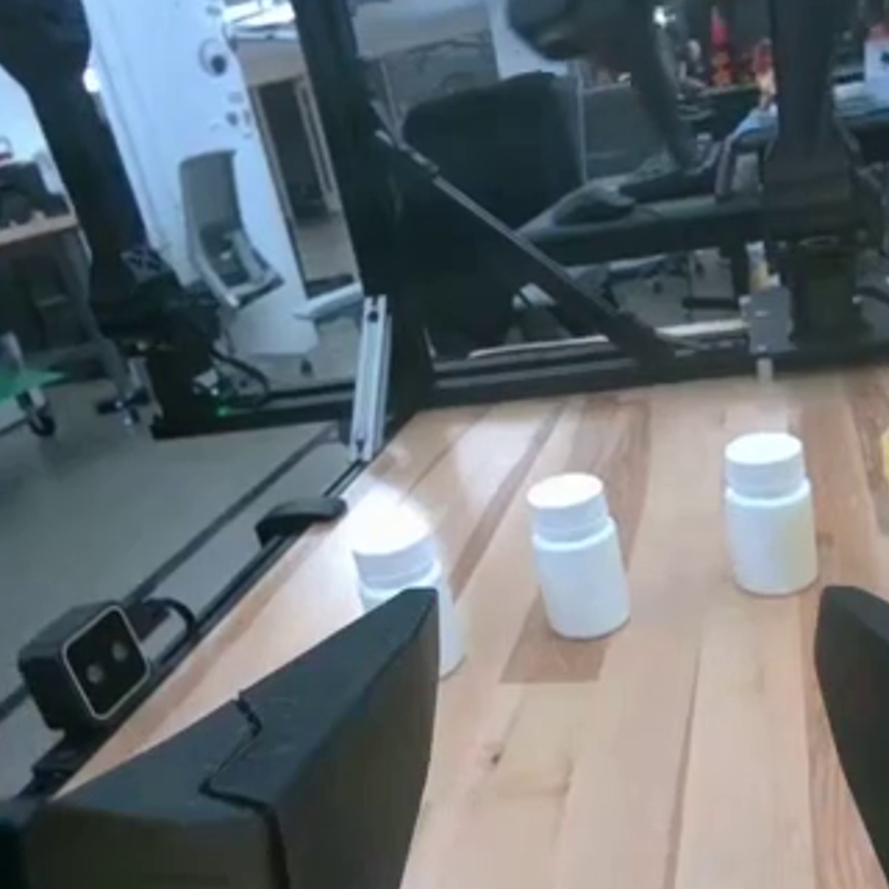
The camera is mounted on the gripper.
Tell me how wide the bottle seen at <773, 545> is. Answer in centimetres. Leave out the unit. 3.9
What would the bottle seen at <773, 545> measure tip to tip (centimetres)? Leave out the unit. 7.6
